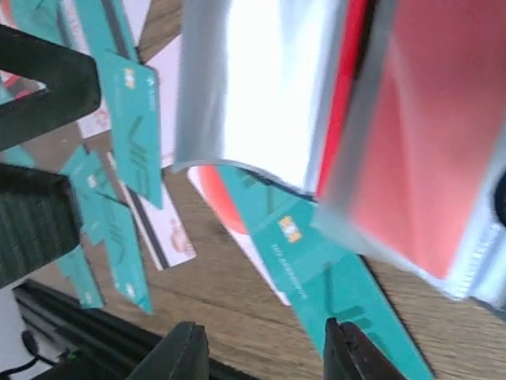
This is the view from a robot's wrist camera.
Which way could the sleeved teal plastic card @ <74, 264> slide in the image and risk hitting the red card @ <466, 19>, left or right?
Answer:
right
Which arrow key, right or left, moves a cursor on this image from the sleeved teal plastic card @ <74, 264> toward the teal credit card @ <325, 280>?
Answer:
right
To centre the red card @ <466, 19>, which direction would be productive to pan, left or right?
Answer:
right
